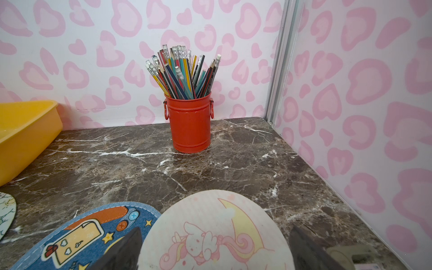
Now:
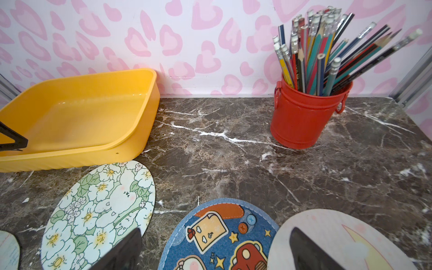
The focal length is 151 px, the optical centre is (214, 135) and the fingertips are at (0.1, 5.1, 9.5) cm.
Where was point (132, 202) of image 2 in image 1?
out of view
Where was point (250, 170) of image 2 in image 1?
[145, 175]
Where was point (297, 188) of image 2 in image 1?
[187, 181]
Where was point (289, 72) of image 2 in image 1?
[163, 84]
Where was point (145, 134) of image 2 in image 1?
[19, 161]
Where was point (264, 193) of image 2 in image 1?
[154, 191]
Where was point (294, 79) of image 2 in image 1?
[166, 89]
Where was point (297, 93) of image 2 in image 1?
[172, 100]
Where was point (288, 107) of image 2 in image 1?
[172, 114]
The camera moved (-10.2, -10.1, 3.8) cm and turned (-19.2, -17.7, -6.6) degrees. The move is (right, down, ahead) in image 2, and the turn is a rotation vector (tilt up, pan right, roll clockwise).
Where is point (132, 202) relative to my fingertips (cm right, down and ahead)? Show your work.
Match in image 1: out of view, so can't triangulate
Depth by eye ≈ 26.0 cm
Right of the camera ≈ -14.1 cm
Down from the camera ≈ 10.8 cm
From the fingertips = (right, down, depth) - fingertips = (-14.1, 10.8, 26.0) - (0.1, 5.1, 9.5) = (-14.2, 5.7, 16.5) cm
Between the fingers? no
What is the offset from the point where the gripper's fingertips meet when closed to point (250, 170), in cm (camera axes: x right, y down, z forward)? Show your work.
Match in image 1: (145, 175)
Lens distortion: small
Without the rotation = (145, 175) rotated by (19.2, 17.7, 6.6) degrees = (196, 117)
Disparity in x = 196 - 250 = -54 px
Pixels from centre = 196 - 214 = -18 px
Depth = (focal length · move right - pixels from centre · move ahead) / disparity = (151 · (-10.2) - (-18) · 3.8) / (-54) = (-1540.2 - (-68.4)) / (-54) = -1471.8 / (-54) = 27.3 cm
Right of the camera ≈ 6.5 cm
Down from the camera ≈ 5.9 cm
From the fingertips = (right, down, depth) - fingertips = (6.5, 5.9, 27.3) - (0.1, 5.1, 9.5) = (6.4, 0.8, 17.8) cm
Between the fingers? no
